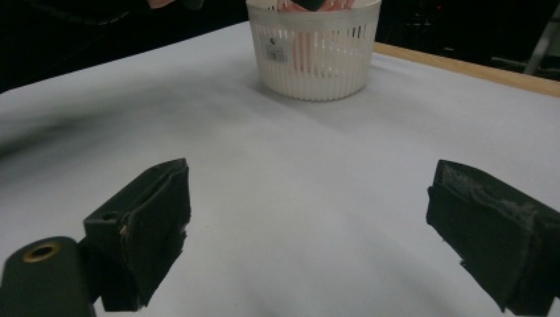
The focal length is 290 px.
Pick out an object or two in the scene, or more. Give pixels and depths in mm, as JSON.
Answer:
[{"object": "basket", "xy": [317, 60], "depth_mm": 309}]

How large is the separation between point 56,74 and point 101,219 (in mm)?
592

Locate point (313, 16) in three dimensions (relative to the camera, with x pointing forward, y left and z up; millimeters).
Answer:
(278, -33, 138)

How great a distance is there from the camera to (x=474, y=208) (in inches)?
2.91

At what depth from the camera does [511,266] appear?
6.5cm

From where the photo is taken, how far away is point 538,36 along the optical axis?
4.444ft

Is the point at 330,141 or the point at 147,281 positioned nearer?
the point at 147,281

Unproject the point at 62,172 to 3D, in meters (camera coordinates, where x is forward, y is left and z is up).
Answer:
(0.275, 0.210, -0.014)

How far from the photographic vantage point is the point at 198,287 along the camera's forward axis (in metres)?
0.177

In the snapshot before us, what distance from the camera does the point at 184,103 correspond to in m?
0.366

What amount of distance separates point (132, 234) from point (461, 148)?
11.10 inches

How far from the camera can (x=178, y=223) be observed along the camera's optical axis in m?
0.084

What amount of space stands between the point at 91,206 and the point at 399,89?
35.1cm

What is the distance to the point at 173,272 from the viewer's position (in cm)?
18.6

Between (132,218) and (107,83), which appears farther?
(107,83)

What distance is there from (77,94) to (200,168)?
283mm

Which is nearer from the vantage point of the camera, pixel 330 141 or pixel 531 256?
pixel 531 256

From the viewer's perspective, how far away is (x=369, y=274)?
0.578 feet
